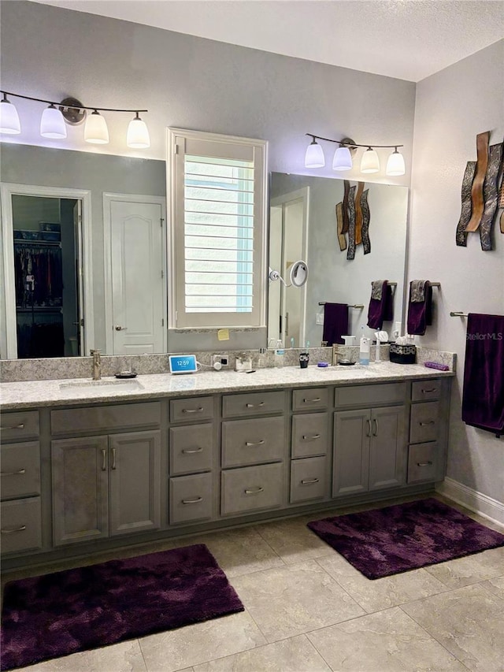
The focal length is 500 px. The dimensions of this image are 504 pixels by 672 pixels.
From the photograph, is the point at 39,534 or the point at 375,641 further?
the point at 39,534

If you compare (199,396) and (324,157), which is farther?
(324,157)

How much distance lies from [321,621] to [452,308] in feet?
7.00

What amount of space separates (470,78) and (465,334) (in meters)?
1.62

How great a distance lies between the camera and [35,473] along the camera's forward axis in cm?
239

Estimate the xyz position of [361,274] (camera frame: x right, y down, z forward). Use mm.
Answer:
(784, -438, 3588)

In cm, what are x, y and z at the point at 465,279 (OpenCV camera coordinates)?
(138, -37, 325)

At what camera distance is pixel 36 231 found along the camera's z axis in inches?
106

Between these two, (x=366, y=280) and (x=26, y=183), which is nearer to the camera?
(x=26, y=183)

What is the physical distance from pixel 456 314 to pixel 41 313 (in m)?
2.53

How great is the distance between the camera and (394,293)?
3709 mm

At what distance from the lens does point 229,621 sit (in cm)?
213

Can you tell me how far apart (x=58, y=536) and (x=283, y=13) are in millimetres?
2939

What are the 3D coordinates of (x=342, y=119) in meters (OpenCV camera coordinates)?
(0.61, -1.47, 3.42)

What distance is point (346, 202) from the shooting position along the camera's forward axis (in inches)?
138

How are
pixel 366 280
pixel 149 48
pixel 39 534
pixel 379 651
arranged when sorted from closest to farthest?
pixel 379 651, pixel 39 534, pixel 149 48, pixel 366 280

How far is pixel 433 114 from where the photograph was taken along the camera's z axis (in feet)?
11.4

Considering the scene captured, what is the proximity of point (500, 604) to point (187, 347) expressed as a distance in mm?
2090

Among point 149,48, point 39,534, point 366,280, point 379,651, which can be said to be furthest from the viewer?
point 366,280

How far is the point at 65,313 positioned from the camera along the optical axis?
279cm

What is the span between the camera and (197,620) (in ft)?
6.93

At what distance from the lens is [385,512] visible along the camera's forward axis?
10.3 feet

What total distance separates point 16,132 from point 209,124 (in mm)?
1085
